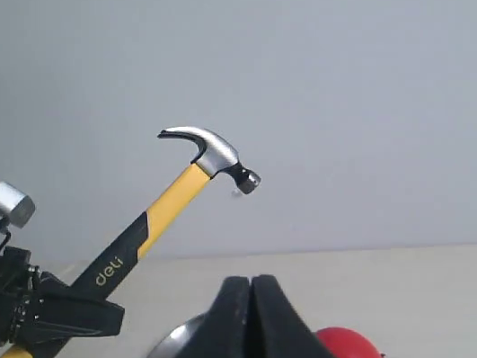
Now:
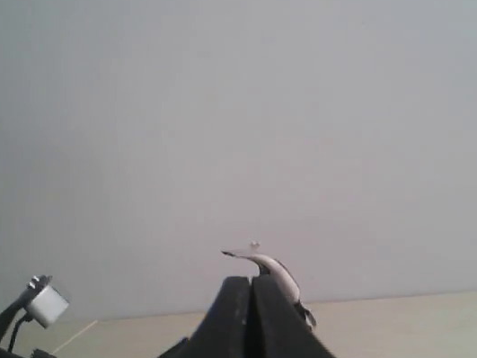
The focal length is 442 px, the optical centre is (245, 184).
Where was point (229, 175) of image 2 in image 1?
[211, 122]
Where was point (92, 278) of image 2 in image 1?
[68, 223]
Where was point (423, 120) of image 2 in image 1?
[421, 69]
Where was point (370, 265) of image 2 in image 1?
[355, 217]
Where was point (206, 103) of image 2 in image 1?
[185, 42]
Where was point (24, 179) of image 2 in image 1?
out of view
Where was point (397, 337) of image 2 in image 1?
[380, 291]
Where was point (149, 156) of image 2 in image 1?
[124, 99]
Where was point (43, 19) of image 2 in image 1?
out of view
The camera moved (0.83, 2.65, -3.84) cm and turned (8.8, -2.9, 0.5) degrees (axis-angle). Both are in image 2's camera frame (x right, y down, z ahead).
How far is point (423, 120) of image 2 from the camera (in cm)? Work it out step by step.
Match in image 1: (421, 69)
Lens distortion: small
With the camera's turn undone = (421, 69) rotated by (-8.8, 2.9, -0.5) degrees = (441, 136)
Shift in x = 441 − 423 = 18 px
Pixels from centre = 441 − 245 = 196 px
Depth = (focal length × move right − pixels from centre × move ahead) / shift = (442 × 0.83 − 196 × (-3.84)) / 18 = (366.86 − (-752.64)) / 18 = 1119.5 / 18 = 62.2 cm
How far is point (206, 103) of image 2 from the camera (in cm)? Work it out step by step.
Match in image 1: (185, 42)
Lens distortion: small
With the camera's turn undone = (185, 42) rotated by (-8.8, 2.9, -0.5) degrees = (209, 115)
Shift in y = 115 − 103 = 12 px
Pixels from centre = 115 − 184 = -69 px
Depth = (focal length × move down − pixels from centre × move ahead) / shift = (442 × 2.65 − (-69) × (-3.84)) / 12 = (1171.3 − 264.96) / 12 = 906.34 / 12 = 75.5 cm
